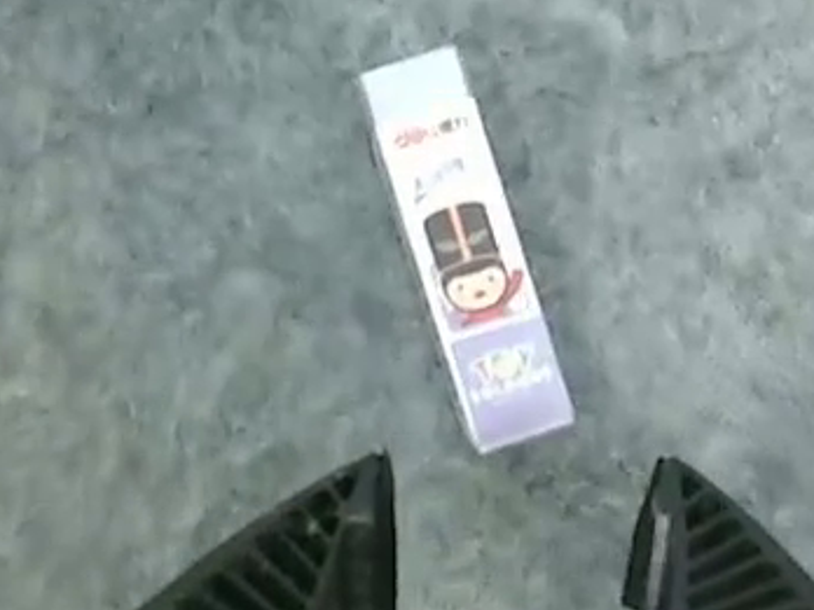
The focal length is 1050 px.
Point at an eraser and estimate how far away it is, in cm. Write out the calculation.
Pixel: (431, 148)
Opposite edges: (404, 62), (526, 439)
Size in the image = sqrt((526 - 404)^2 + (439 - 62)^2) = 396 px
Actual size ≈ 6.3 cm
Depth = focal length * actual size / size in the image = 1050 * 6.3 / 396 = 16.7 cm
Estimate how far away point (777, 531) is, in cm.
17.9
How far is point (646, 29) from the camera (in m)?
0.187
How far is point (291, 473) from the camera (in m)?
0.174
